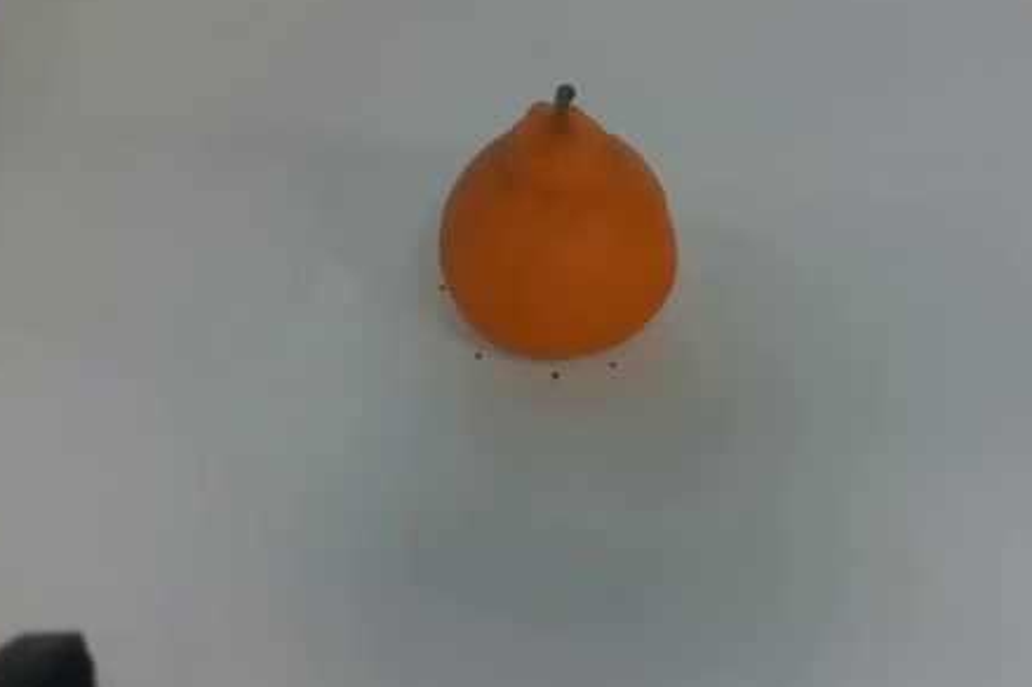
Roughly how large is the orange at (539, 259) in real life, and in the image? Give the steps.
Real size ≈ 7.9 cm
Edges: (464, 324), (648, 166)
Size in pixels = √((648 − 464)² + (324 − 166)²) = 243 px
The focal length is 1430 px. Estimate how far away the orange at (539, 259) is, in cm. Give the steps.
Depth = focal length × real size / size in pixels = 1430 × 7.9 / 243 = 46.5 cm
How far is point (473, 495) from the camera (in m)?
0.44
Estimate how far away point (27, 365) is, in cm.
47.9
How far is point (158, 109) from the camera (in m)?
0.58
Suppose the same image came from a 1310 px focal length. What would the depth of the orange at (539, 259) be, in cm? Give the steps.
Depth = focal length × real size / size in pixels = 1310 × 7.9 / 243 = 42.6 cm
